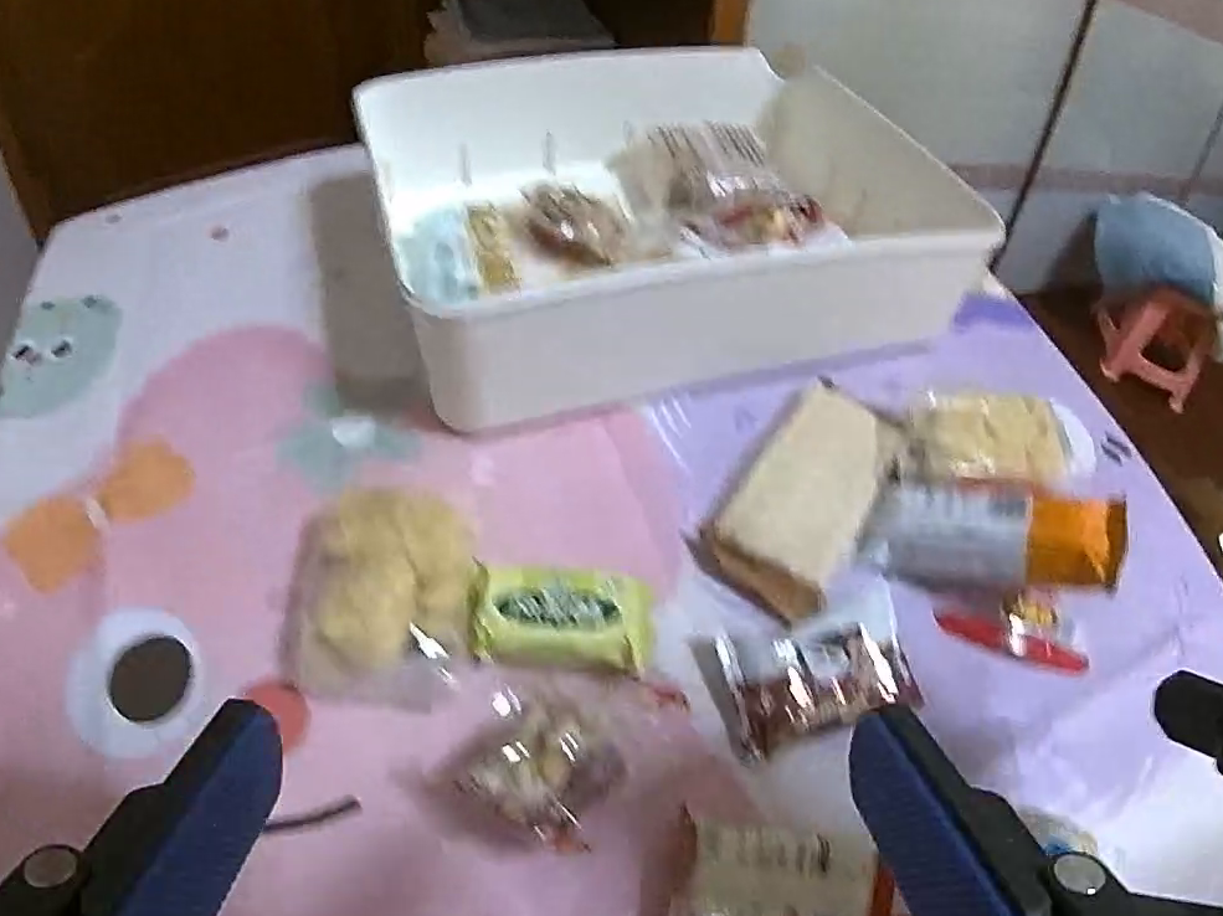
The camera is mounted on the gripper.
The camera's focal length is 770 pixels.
Question: Give the pixel coordinates of the white bin.
Answer: x=687, y=340

Question: green packet visible?
Answer: Yes

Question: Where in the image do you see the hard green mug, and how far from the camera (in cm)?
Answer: Can't see any hard green mug

